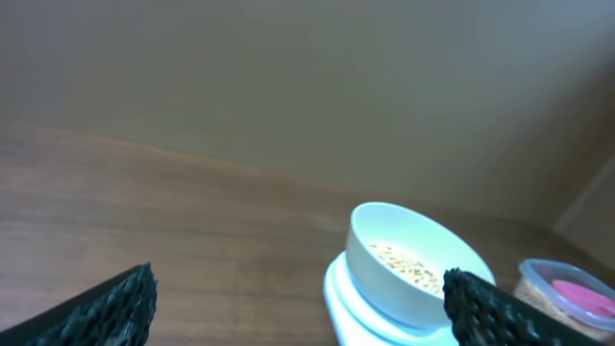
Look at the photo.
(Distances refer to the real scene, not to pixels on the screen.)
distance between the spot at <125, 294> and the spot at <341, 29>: 0.56 m
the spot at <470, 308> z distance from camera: 0.09 m
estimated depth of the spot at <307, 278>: 0.40 m
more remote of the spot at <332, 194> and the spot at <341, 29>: the spot at <332, 194>
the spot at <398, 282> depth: 0.29 m
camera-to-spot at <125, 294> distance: 0.08 m
